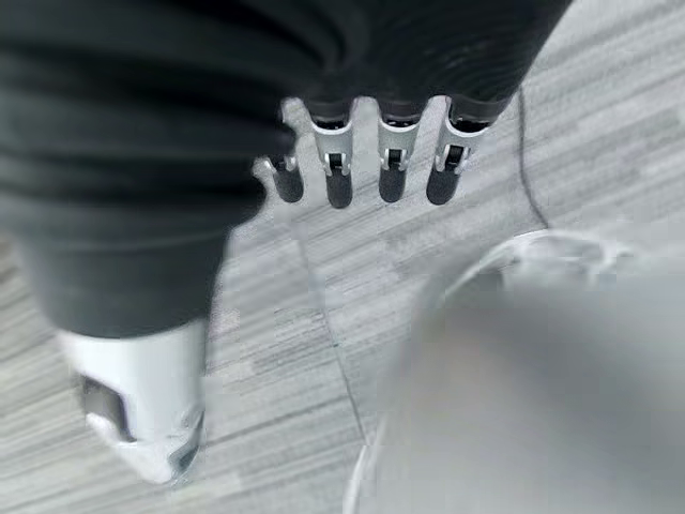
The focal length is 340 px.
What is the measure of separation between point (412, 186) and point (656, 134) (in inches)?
15.32

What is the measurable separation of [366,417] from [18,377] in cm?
83.8

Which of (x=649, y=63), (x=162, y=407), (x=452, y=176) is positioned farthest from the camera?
(x=649, y=63)

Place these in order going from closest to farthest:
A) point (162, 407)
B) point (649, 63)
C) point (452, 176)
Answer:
point (162, 407) < point (452, 176) < point (649, 63)

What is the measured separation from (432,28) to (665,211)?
2.276 feet

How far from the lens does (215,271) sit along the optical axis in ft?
0.226

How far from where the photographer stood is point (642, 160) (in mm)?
537

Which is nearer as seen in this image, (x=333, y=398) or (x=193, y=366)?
(x=193, y=366)

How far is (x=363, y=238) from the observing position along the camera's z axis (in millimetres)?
629

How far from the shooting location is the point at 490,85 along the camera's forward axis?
8.9 centimetres

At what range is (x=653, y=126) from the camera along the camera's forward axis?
53.7cm

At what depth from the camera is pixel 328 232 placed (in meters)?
0.647

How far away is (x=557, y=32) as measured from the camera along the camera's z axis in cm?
58.3

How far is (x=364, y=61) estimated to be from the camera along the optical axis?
0.231 ft

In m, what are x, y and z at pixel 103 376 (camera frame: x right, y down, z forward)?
(-0.041, 0.019, 0.063)

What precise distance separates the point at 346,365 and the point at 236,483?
30.8cm

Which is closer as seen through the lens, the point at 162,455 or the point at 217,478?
the point at 162,455

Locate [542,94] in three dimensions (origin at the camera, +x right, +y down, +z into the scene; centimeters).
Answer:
(37.3, -30.5, 58.0)

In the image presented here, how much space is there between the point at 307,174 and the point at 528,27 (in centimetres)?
62.8

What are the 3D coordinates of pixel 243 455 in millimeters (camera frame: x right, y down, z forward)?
(-153, 345, 640)

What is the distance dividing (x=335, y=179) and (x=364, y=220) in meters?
0.456

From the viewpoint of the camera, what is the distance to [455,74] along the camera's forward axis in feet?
0.265

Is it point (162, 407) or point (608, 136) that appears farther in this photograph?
point (608, 136)
